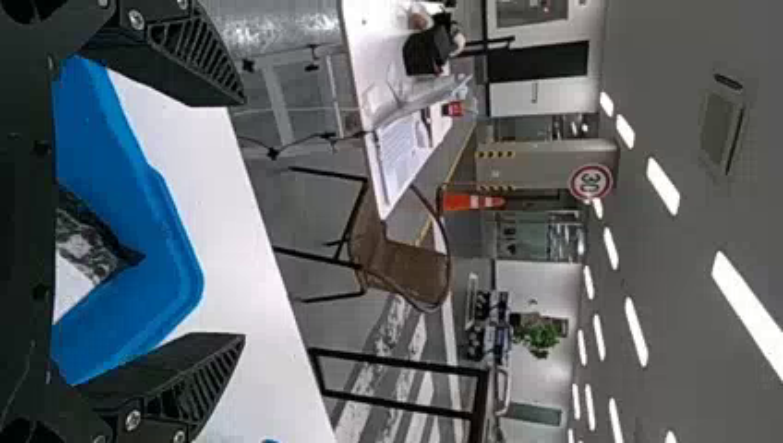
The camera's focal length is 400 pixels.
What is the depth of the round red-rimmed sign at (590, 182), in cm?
440.0
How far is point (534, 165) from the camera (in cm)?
805.6
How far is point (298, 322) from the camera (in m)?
2.09
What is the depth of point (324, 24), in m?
2.33
